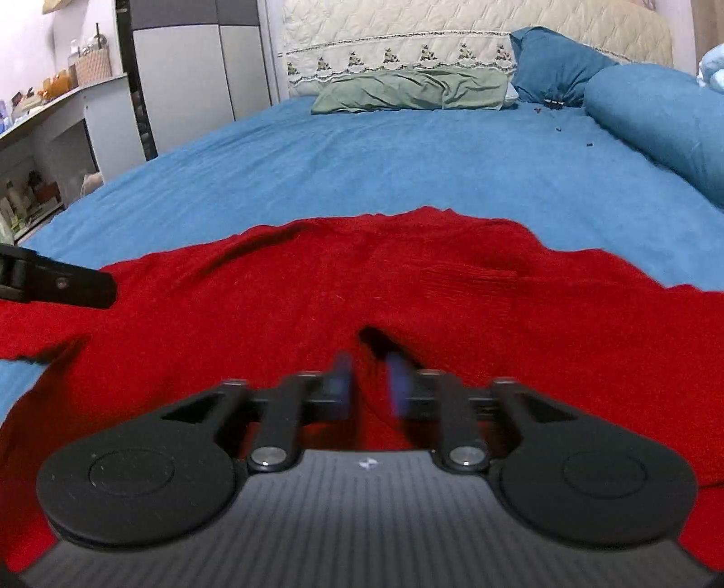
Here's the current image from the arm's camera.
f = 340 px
Depth of pixel (539, 354) from the viewer? Tell me briefly.

Pixel (539, 354) appears at a camera distance of 0.134 metres.

What's the depth to pixel (218, 83)? Tell me briefly.

In this image, the depth of pixel (218, 83) is roughly 1.091 metres.

Give the 3D distance separating pixel (539, 354) and pixel (296, 416). Tell me briefly.

distance from pixel (539, 354) to pixel (296, 416) is roughly 0.111 metres

What depth does the camera see pixel (609, 396) at? Tell me briefly.

In camera coordinates, pixel (609, 396) has a depth of 0.110 metres.

distance from camera to pixel (187, 35)? Tell me briefly.

From the viewpoint of this photo, pixel (187, 35) is 0.842 metres away.

Is pixel (329, 230) or pixel (296, 416) the nearer one? Tell me briefly.

Between pixel (296, 416) and pixel (329, 230), the nearer to the camera turns out to be pixel (296, 416).

What is the distance between pixel (218, 83) and pixel (609, 396), measured point to point? Tell me briefly.

The real-world distance between pixel (218, 83) and pixel (609, 396) is approximately 1.495 metres.

